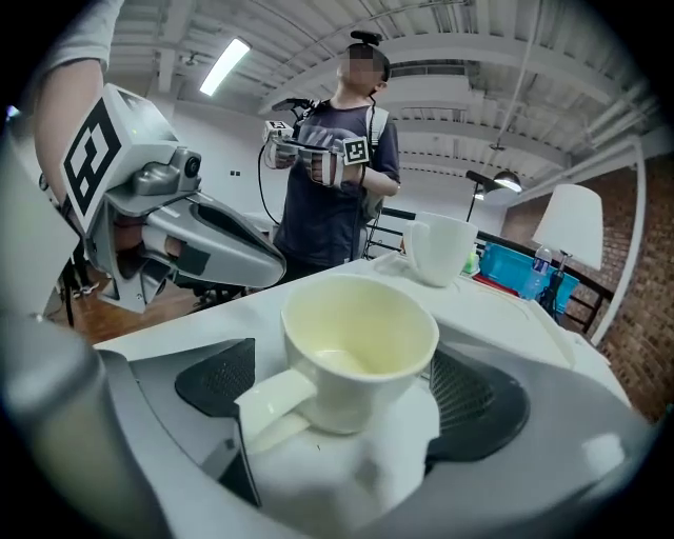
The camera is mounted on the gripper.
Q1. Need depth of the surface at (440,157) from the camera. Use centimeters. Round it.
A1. 353 centimeters from the camera.

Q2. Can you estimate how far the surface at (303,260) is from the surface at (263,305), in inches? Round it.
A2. I get 16 inches.

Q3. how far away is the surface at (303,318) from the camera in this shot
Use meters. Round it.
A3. Roughly 0.10 meters from the viewpoint.

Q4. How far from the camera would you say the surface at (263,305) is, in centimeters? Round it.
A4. 21 centimeters.

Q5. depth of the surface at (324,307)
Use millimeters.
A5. 110 millimeters from the camera.

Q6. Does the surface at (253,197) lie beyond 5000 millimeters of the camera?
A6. no

